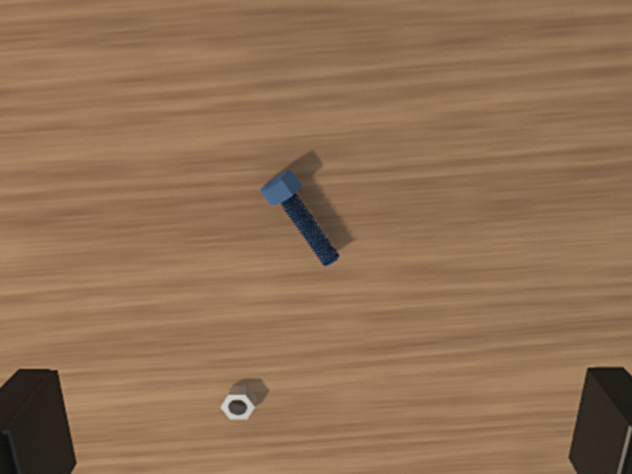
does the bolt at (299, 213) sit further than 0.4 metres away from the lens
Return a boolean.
false
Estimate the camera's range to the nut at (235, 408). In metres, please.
That's 0.310 metres.
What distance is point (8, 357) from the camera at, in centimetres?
I'd say 30.9 centimetres.
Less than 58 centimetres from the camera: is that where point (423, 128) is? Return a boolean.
true
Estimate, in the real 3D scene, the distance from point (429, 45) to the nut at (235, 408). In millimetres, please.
215 millimetres
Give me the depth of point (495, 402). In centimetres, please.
Looks like 30.6 centimetres.
